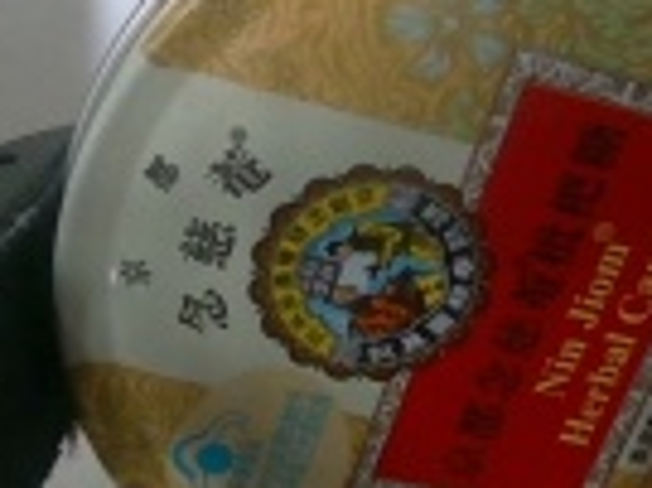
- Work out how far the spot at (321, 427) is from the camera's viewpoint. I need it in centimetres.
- approx. 8.5 cm
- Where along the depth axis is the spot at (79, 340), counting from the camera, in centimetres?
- approx. 8.3 cm
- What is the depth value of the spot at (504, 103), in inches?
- approx. 2.9 in
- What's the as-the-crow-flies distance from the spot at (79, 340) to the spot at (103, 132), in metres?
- approx. 0.017 m
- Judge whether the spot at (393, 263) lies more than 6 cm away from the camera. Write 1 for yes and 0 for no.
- 1
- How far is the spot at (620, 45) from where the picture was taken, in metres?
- approx. 0.072 m
